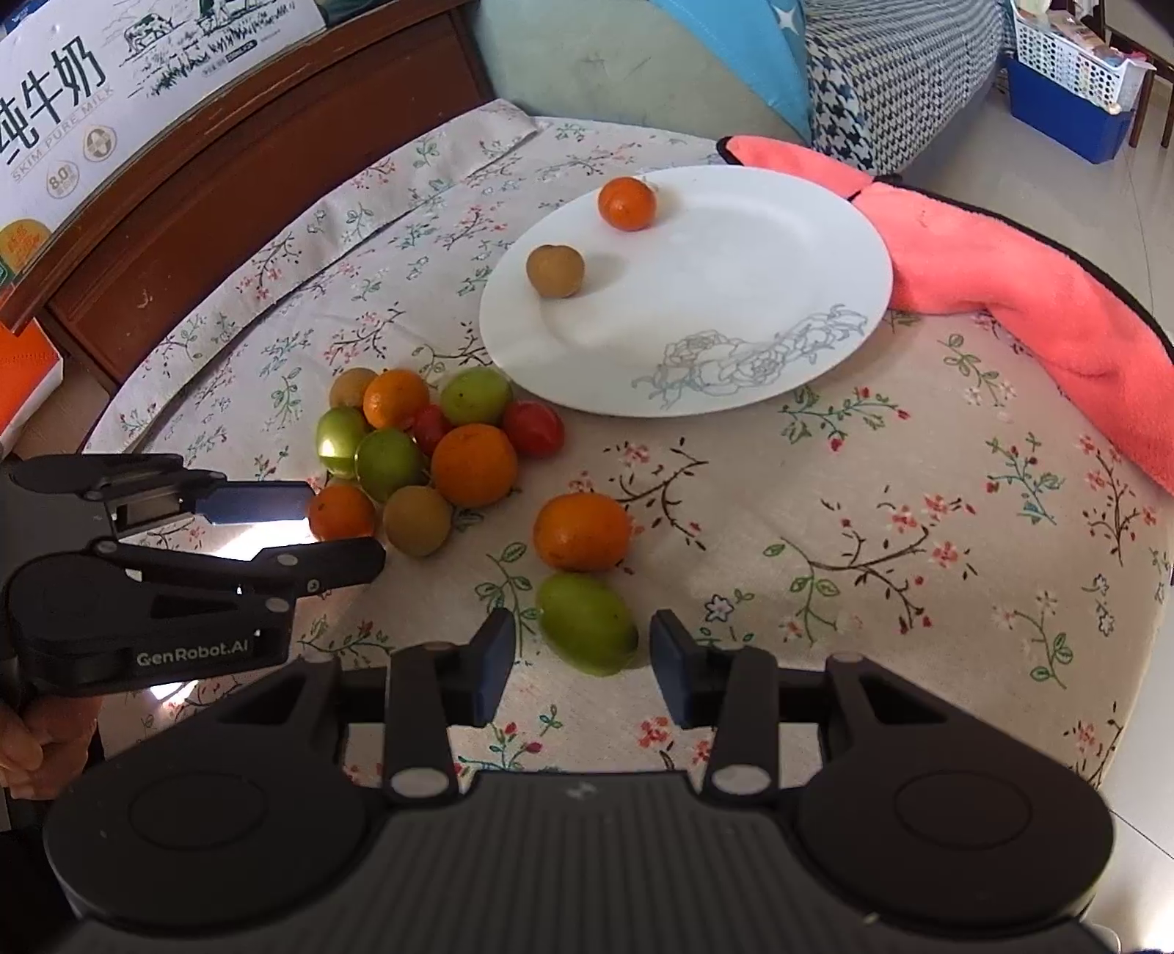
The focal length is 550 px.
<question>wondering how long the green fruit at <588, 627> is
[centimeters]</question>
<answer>approximately 3.3 cm</answer>
